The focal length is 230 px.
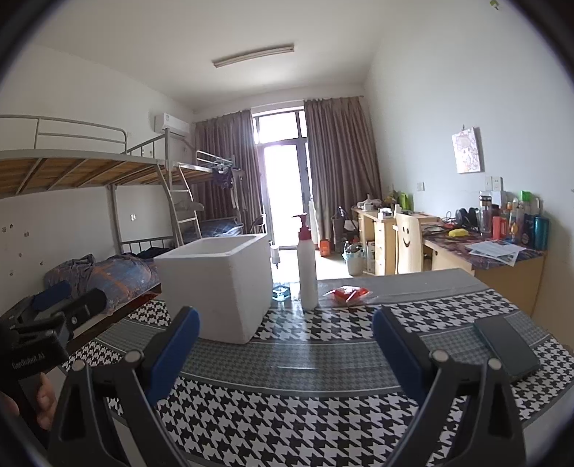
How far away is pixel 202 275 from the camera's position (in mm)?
334

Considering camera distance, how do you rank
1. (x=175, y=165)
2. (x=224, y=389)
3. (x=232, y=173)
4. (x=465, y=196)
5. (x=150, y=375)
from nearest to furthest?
(x=150, y=375), (x=224, y=389), (x=465, y=196), (x=175, y=165), (x=232, y=173)

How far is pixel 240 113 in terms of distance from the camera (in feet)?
12.406

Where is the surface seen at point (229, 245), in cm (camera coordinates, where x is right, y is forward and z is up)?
(-12.9, 48.9, -2.5)

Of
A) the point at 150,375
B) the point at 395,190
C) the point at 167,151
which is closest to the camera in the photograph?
the point at 150,375

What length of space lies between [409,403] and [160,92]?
440.4 cm

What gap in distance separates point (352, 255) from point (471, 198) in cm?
160.9

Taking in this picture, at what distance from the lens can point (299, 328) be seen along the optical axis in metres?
0.386

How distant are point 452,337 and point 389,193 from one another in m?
2.957

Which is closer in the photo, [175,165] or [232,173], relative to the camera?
[175,165]

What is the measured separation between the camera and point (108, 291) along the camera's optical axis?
101.9 cm

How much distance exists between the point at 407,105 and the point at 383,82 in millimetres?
891

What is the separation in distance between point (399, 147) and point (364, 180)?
1249mm

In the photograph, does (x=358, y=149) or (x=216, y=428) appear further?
(x=358, y=149)

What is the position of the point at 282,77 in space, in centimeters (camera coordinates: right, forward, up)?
(-7.0, 320.3, 270.1)

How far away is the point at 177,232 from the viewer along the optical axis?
6.067ft

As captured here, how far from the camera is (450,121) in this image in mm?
1220

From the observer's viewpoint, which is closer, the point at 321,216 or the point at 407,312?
the point at 407,312

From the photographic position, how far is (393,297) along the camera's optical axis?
45.2 centimetres

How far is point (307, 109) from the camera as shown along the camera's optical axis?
3.619 meters

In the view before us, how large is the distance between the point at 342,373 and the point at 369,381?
0.137 ft

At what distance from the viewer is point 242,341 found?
34.4 cm

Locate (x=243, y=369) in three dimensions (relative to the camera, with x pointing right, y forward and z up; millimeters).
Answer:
(-64, 282, -200)
